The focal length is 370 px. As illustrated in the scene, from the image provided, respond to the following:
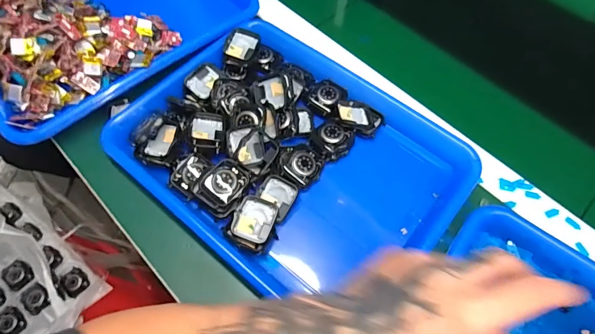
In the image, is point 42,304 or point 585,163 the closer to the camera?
point 585,163

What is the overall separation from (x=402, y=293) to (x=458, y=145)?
229 mm

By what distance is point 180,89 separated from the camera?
0.424 meters

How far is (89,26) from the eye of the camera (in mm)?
421

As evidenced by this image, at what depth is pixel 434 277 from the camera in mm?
216

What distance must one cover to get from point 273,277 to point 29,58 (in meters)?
0.368

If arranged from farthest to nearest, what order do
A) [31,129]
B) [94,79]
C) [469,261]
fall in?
[94,79], [31,129], [469,261]

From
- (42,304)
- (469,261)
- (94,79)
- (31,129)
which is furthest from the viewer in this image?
(42,304)

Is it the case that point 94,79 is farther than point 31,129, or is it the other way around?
point 94,79

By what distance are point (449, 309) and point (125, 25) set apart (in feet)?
1.466

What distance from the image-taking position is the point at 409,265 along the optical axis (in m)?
0.224

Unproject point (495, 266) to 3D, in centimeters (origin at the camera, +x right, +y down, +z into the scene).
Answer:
(12.0, 6.0, 22.6)

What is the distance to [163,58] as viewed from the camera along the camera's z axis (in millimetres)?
425

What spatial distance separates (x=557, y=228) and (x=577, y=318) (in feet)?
0.285

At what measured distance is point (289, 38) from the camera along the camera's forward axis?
46.6cm

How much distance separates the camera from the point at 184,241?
1.226 feet

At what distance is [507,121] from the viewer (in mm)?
465

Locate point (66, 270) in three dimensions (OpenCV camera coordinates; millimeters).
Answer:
(-389, 175, 626)

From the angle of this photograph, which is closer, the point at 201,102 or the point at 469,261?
the point at 469,261

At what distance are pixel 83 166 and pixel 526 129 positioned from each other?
51.1 centimetres

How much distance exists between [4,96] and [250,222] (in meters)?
0.316

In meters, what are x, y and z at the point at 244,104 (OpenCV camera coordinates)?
(-0.058, -0.069, 0.409)

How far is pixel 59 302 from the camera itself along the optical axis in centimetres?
59.8
